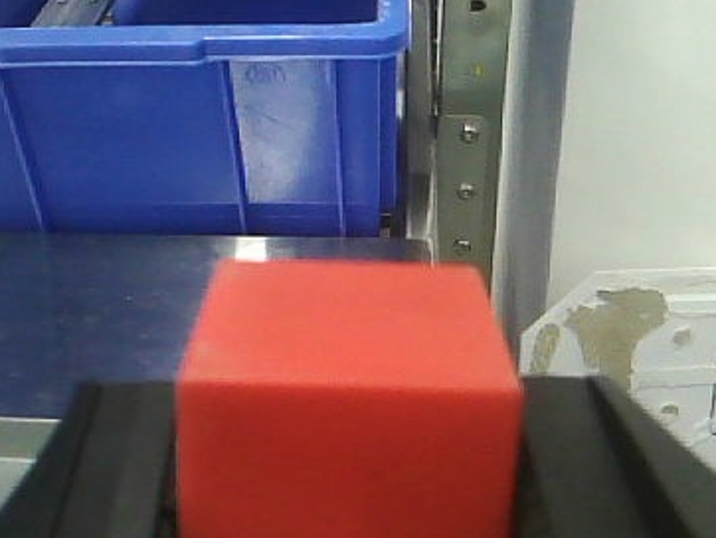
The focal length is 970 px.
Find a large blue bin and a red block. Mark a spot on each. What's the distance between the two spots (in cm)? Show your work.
Large blue bin: pixel (234, 103), depth ≈ 57.3 cm
Red block: pixel (353, 396), depth ≈ 8.7 cm
Offset across the image ≈ 9.1 cm
Depth offset = 57.3 − 8.7 = 48.6 cm
Distance = √(offset across the image² + depth offset²) = √(9.1² + 48.6²) = 49.4 cm
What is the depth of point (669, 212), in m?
0.814
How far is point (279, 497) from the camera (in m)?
0.091
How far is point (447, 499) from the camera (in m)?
0.092
